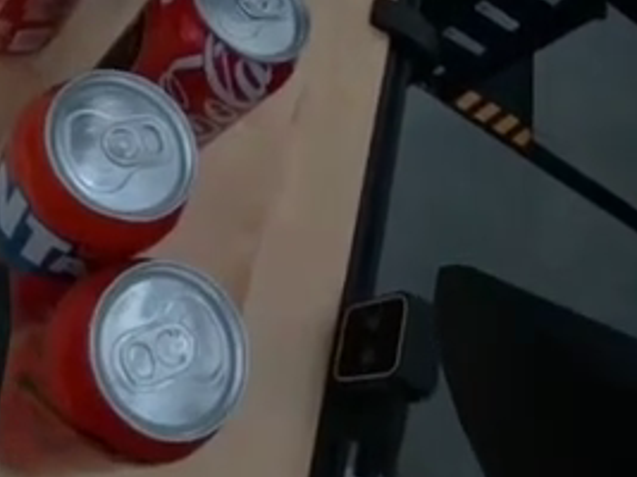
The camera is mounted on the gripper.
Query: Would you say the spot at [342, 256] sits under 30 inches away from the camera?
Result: Yes
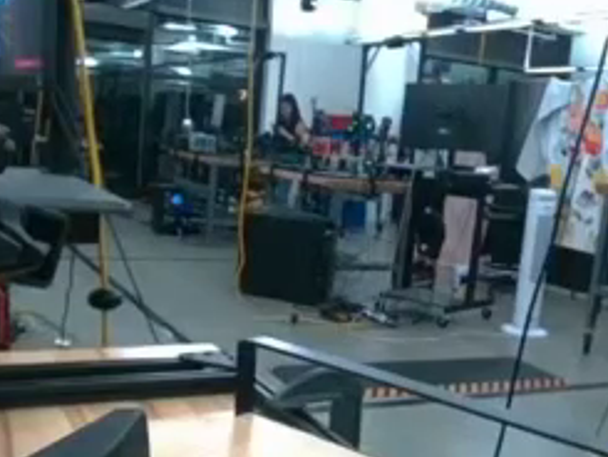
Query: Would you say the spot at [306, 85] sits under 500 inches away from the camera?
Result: Yes
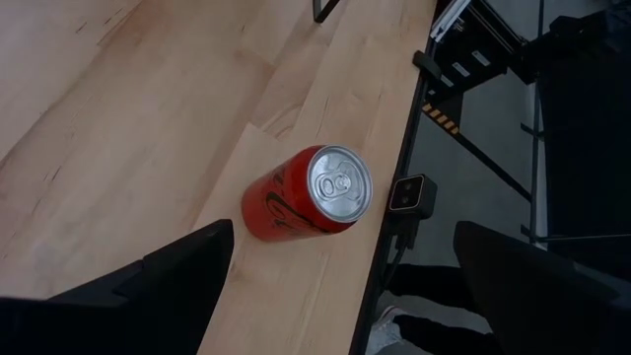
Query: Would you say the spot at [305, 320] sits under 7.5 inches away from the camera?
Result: No
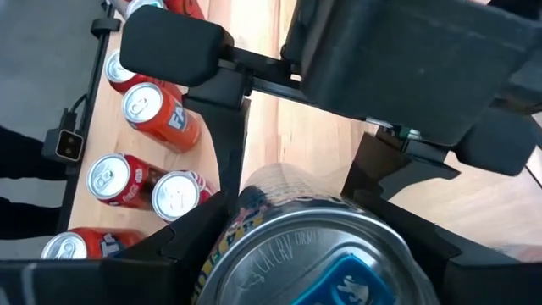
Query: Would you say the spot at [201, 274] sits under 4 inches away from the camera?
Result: Yes
